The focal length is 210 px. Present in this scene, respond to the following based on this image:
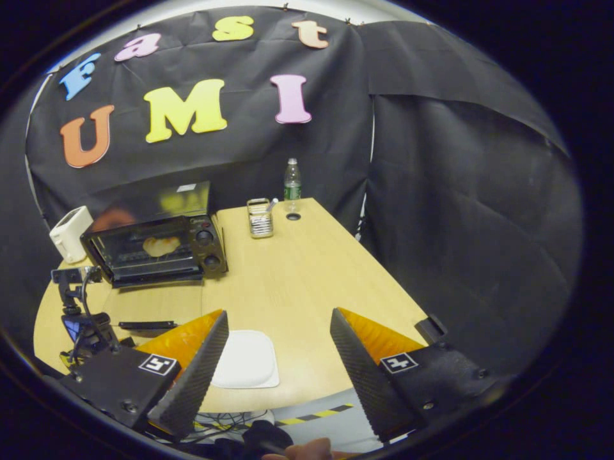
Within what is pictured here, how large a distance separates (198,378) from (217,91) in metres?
1.030

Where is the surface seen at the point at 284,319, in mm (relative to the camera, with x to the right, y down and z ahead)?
(-40, 204, 375)

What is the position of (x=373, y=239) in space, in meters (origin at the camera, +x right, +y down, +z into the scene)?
(0.416, 0.063, 1.231)

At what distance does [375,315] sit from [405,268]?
736 millimetres

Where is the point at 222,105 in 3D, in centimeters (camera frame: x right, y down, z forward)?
(-34.1, -63.8, 68.6)

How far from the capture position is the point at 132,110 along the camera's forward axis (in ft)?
1.570

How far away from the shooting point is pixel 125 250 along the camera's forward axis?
0.380m

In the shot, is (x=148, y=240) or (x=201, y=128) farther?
(x=201, y=128)

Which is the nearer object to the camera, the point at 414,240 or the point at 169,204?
the point at 169,204

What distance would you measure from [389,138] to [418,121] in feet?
0.734

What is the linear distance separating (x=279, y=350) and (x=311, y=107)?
106.9 centimetres

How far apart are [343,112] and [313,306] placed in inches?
40.39

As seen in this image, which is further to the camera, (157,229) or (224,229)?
(224,229)

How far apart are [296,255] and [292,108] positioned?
0.774 metres

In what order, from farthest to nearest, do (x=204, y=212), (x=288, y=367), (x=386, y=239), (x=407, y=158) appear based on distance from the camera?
(x=386, y=239)
(x=407, y=158)
(x=204, y=212)
(x=288, y=367)

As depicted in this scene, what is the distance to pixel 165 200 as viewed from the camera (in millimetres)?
428

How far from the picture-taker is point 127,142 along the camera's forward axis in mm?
551

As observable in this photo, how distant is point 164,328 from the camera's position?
0.887ft

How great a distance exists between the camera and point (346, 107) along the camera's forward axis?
88.6 cm

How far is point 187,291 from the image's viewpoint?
0.398 metres

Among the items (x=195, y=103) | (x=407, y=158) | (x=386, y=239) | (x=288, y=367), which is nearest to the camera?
(x=288, y=367)

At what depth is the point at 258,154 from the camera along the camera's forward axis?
0.865 m

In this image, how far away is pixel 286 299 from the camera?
423 millimetres
